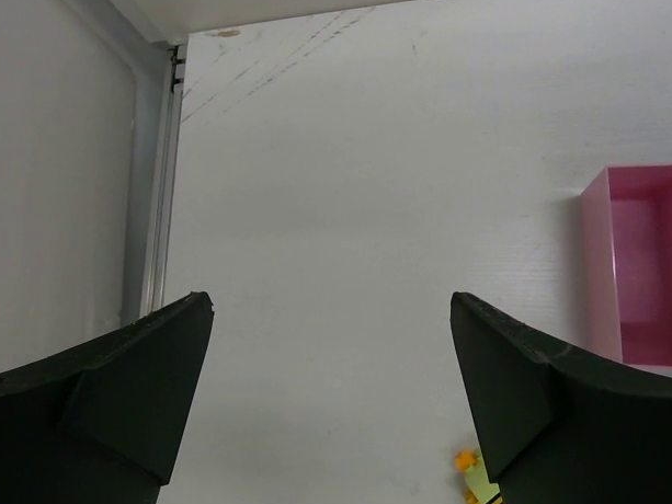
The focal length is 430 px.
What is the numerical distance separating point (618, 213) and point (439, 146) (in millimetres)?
187

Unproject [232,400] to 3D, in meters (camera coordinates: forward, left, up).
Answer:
(0.452, 0.109, -0.157)

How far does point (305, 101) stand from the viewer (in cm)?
50.7

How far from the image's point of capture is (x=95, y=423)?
82 millimetres

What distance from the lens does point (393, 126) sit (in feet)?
1.562

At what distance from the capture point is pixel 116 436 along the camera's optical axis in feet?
0.293

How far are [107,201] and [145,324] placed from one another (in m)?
0.508

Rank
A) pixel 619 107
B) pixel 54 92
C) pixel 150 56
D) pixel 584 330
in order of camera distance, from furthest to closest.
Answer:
pixel 150 56
pixel 54 92
pixel 619 107
pixel 584 330

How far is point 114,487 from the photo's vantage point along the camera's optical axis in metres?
0.089

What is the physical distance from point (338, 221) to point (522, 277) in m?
0.196

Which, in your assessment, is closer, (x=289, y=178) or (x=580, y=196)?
(x=580, y=196)

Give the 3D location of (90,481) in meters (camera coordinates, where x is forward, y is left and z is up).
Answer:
(0.081, 0.046, -0.043)

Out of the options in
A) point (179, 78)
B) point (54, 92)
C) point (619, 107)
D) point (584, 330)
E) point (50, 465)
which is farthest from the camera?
point (179, 78)

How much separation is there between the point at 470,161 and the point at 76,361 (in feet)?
1.403

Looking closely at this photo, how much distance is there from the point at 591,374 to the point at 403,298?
36.3 cm

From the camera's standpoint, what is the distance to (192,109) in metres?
0.540

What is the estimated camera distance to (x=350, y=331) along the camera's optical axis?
441mm

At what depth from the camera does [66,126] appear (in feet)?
1.589

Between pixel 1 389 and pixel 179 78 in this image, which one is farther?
pixel 179 78

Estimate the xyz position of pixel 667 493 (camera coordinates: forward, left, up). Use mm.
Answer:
(53, -42, -31)

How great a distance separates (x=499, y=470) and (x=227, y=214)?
0.441m

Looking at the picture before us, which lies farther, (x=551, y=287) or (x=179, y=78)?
(x=179, y=78)

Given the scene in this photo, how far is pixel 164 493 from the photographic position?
17.57 inches
